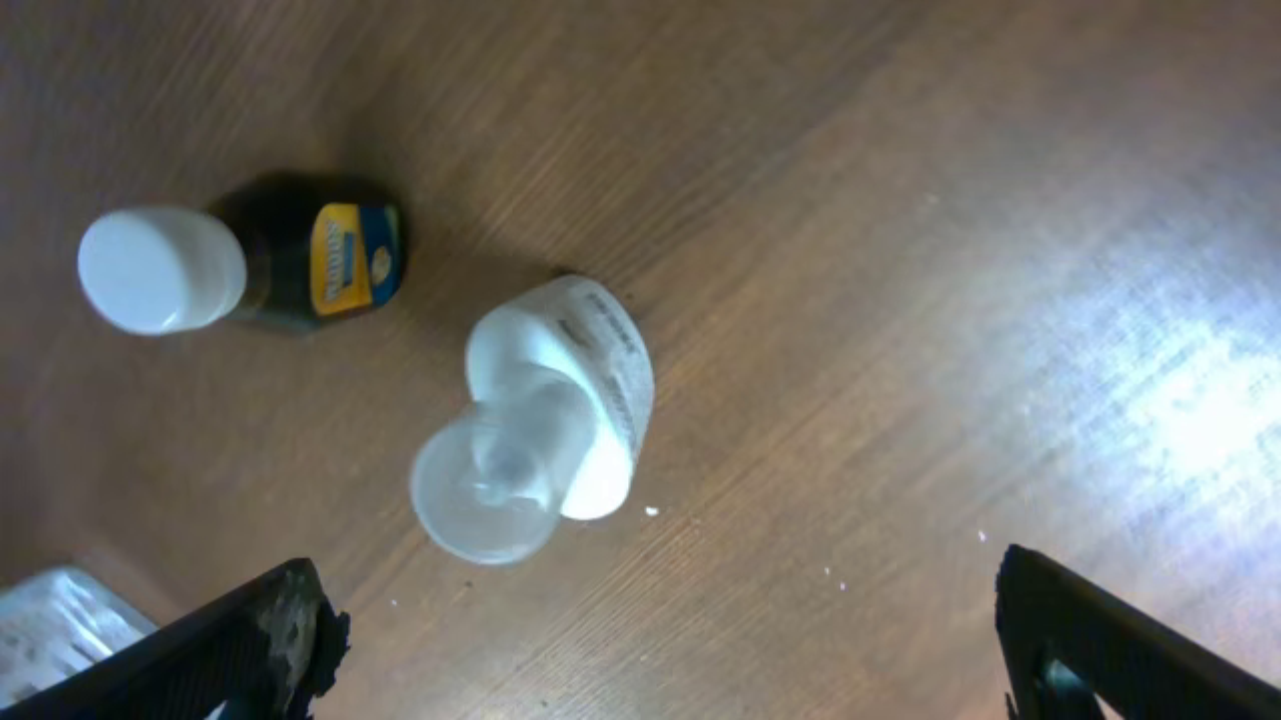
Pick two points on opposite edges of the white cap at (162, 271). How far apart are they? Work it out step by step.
Actual size ≈ 2.9 cm
Opposite edges: (158, 209), (166, 333)
Size in the image = √((166 - 158)² + (333 - 209)²) = 124 px
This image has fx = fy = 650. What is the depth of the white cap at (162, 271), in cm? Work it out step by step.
Depth = focal length · actual size / size in the image = 650 · 2.9 / 124 = 15.2 cm
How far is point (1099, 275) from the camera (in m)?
0.232
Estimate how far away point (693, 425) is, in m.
0.263
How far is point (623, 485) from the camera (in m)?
0.175
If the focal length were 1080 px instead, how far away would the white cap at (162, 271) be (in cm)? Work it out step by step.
Depth = focal length · actual size / size in the image = 1080 · 2.9 / 124 = 25.3 cm
